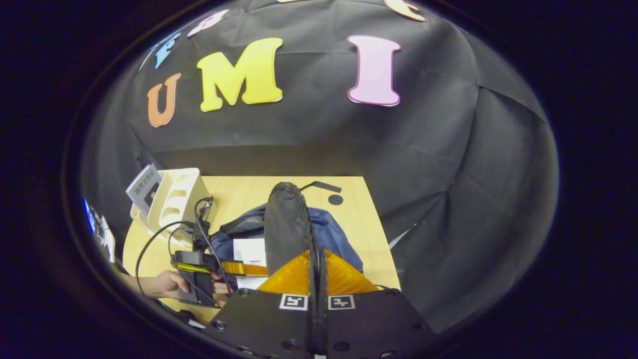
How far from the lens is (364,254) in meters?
0.462

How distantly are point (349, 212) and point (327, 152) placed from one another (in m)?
0.266

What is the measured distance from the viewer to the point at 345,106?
448 millimetres

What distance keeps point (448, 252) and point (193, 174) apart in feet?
3.626

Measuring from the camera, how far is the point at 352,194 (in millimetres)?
643

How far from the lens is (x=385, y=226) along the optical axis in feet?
2.849

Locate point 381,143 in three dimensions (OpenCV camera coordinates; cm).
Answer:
(24.3, -21.3, 54.3)

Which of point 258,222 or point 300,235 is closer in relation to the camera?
point 300,235

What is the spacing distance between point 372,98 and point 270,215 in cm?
48.4

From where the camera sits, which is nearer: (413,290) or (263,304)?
(263,304)

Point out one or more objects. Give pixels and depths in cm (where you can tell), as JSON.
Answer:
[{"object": "schoolbag", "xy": [286, 224], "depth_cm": 17.1}, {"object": "cream plastic bookshelf", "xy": [172, 199]}]

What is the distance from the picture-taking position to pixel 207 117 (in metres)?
0.494

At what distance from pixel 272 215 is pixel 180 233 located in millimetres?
372

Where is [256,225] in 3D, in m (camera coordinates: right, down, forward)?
(-0.172, 0.102, 0.456)

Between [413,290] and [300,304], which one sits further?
[413,290]

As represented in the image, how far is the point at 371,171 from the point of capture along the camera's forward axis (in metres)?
0.658

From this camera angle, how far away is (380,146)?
55.5 cm

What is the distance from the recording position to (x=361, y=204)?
608 millimetres
